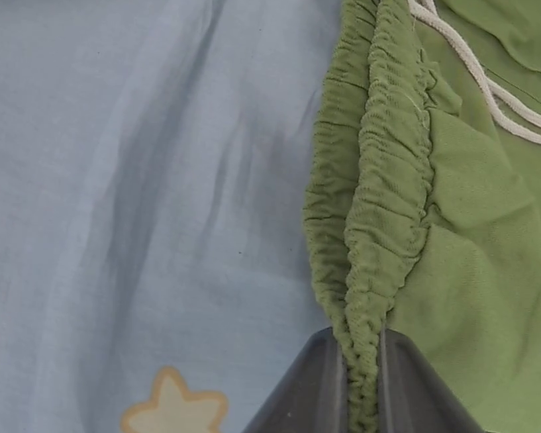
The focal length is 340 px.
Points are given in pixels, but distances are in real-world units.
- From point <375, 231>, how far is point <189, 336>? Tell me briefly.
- roughly 6.9 cm
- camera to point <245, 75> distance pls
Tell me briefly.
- About 12.7 cm from the camera.
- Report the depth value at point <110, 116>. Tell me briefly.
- About 10.7 cm.
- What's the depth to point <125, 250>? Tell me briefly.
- 10.8 cm.
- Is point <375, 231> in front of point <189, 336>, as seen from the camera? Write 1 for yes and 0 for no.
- 1
